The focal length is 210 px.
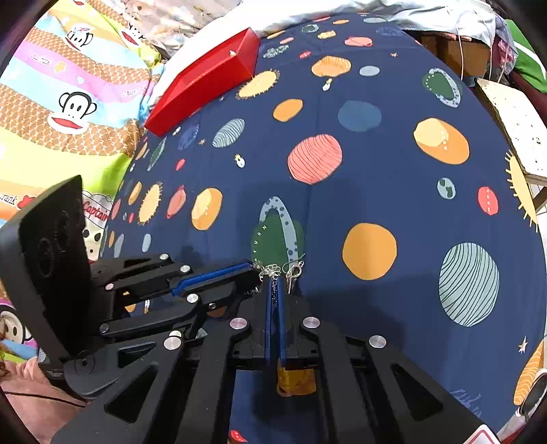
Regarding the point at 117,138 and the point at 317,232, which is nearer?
the point at 317,232

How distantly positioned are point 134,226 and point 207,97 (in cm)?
24.7

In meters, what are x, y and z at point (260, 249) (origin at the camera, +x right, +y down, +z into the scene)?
(-0.011, 0.014, 0.157)

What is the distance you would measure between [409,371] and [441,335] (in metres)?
0.060

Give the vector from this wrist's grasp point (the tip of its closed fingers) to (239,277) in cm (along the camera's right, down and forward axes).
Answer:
(-2.4, -0.6, 0.4)

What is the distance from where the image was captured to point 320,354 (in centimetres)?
6.5

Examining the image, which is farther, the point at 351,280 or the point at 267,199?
the point at 267,199

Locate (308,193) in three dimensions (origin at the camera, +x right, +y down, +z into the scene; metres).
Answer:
(0.025, -0.027, 0.153)

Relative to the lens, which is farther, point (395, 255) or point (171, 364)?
point (395, 255)

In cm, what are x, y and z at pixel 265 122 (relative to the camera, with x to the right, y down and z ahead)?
(-1.0, -11.7, 20.8)

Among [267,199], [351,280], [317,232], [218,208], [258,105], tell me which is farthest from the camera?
[258,105]

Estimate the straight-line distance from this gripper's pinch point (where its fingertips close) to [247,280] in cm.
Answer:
2.1

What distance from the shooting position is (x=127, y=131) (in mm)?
474

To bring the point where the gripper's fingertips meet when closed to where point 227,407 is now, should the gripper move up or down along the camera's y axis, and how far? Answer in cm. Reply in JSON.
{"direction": "down", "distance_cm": 1.8}

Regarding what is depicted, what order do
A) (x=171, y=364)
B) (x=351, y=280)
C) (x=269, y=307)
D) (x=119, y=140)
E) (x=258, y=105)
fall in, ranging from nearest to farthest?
1. (x=171, y=364)
2. (x=269, y=307)
3. (x=351, y=280)
4. (x=258, y=105)
5. (x=119, y=140)

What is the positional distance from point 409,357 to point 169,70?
39.88 inches

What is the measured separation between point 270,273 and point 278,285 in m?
0.035

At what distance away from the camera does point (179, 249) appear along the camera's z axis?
20.6 cm

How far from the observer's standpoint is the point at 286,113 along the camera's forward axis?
7.77 inches

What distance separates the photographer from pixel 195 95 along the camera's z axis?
28.9 centimetres

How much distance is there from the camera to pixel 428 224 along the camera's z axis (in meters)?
0.105

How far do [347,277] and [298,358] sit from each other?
2.65 inches

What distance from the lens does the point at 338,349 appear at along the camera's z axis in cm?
6.4

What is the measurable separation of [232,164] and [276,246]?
0.108 meters

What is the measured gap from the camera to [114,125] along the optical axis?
0.488 m

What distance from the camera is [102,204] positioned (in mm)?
405

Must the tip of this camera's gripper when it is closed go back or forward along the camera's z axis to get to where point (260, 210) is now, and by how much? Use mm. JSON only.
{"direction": "forward", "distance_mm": 40}
